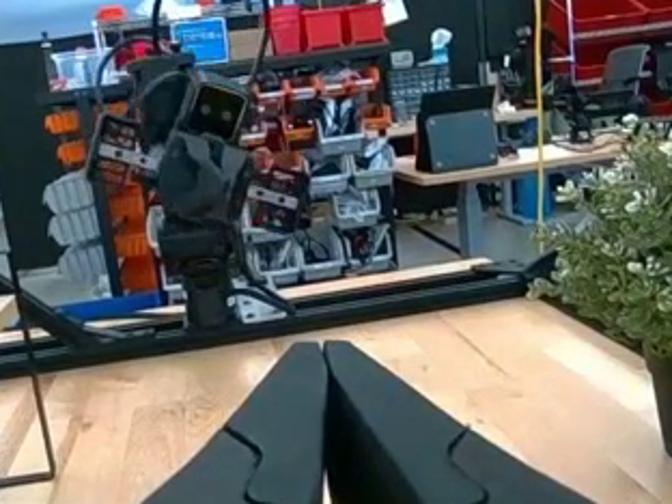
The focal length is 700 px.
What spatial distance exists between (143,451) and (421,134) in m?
1.980

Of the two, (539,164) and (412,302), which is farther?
(539,164)

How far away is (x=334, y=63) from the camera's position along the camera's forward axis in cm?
233.4

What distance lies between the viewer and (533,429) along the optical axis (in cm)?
52.2

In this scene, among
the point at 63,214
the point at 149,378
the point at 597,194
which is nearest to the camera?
the point at 597,194

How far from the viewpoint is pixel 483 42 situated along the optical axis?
16.998ft

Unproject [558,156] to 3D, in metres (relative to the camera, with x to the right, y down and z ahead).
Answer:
(0.745, -0.325, 2.472)

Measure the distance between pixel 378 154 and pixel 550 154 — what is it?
59.2cm

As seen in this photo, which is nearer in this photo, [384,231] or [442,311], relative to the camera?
[442,311]

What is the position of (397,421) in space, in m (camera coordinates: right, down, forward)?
(0.006, 0.019, 0.078)

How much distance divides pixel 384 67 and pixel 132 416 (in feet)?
6.663

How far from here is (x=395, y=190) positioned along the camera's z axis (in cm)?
289.1

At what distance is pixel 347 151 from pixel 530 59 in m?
2.991

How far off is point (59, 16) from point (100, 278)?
288.0cm

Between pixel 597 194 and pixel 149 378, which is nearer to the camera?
pixel 597 194

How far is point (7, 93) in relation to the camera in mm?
4249

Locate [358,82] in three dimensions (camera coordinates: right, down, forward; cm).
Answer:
(6.8, -56.5, 235.8)

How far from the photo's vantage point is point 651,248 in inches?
15.98

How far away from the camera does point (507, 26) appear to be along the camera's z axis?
5188mm

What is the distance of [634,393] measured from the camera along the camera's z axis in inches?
22.29

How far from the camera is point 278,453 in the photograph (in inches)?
2.70

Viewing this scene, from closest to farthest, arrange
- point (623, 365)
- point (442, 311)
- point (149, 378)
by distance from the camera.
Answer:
point (623, 365) → point (149, 378) → point (442, 311)

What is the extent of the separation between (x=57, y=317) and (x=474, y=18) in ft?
16.317
